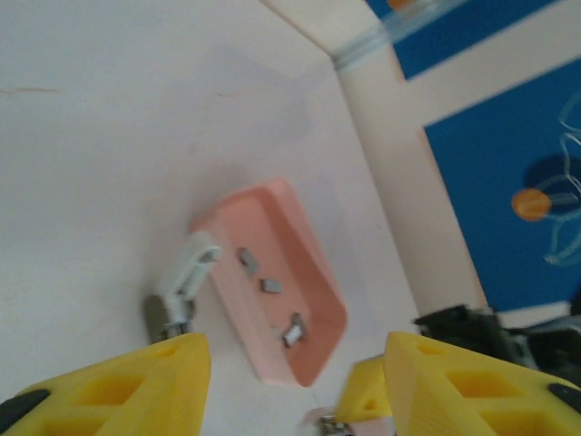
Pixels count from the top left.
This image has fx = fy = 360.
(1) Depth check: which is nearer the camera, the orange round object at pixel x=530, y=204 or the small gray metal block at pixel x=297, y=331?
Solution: the small gray metal block
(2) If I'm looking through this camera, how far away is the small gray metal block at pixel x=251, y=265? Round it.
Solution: roughly 14 inches
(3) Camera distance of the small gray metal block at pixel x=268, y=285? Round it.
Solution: roughly 14 inches
